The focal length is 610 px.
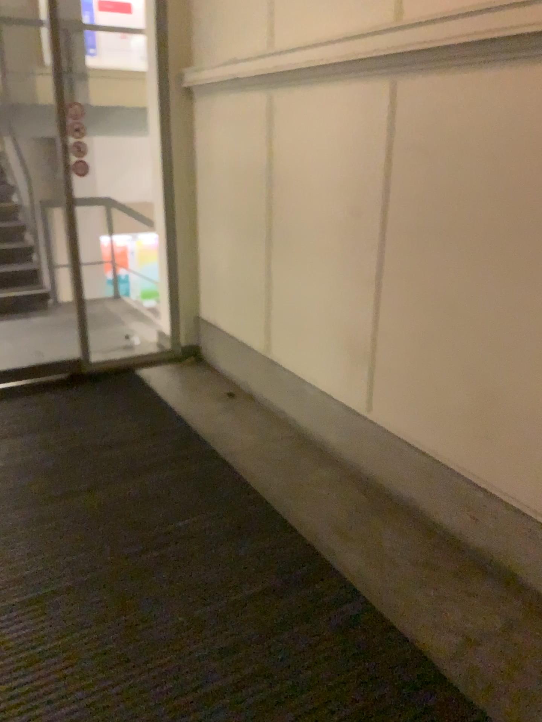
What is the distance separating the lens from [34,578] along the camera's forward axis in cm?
212

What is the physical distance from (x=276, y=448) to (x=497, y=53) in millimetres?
1946

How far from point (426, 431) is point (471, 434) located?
237 millimetres

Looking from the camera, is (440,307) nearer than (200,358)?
Yes

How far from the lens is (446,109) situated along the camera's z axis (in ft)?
6.64

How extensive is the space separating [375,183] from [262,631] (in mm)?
1684

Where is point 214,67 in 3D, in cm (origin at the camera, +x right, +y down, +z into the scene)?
(-31, -158, 335)

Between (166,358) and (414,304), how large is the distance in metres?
2.31

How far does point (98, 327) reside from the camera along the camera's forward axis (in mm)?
4938

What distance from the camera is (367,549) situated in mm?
2273

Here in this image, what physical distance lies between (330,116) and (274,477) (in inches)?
63.5

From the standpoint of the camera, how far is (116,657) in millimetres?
1799

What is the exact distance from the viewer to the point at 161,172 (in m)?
4.18

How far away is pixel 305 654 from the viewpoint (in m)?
1.81

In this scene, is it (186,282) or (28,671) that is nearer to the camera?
(28,671)

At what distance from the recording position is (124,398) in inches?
142

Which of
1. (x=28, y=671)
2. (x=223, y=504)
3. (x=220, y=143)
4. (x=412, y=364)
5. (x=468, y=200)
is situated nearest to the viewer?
(x=28, y=671)

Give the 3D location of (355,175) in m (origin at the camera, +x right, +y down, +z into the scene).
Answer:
(0.35, -0.74, 2.50)

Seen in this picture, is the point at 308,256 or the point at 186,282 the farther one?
the point at 186,282

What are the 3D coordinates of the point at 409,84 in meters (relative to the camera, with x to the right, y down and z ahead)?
(0.50, -0.96, 2.16)

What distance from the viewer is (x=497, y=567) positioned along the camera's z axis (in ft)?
7.03

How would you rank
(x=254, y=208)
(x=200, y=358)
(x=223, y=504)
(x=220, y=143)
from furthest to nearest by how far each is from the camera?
(x=200, y=358) > (x=220, y=143) > (x=254, y=208) > (x=223, y=504)

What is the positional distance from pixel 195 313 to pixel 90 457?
5.30 feet
